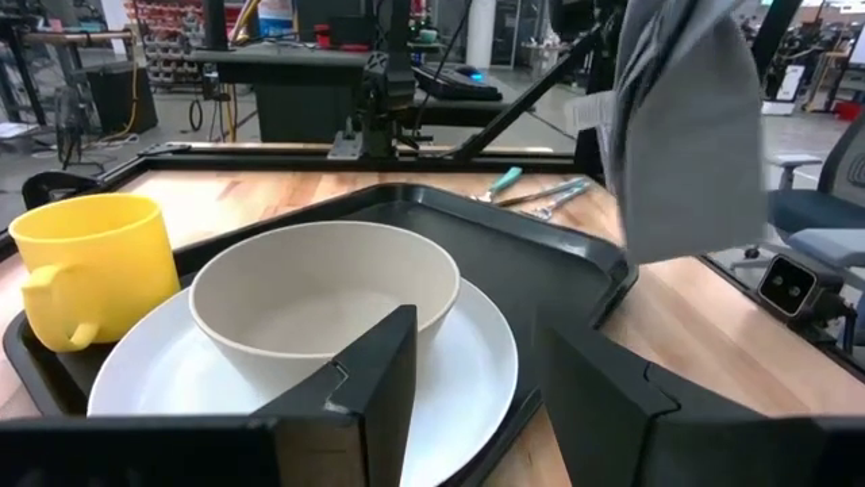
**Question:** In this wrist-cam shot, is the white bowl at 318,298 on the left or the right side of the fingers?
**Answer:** Left

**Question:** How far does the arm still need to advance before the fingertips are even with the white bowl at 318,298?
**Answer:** 223 mm

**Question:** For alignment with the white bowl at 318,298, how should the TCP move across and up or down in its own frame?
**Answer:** 107 mm to the left, then 105 mm down

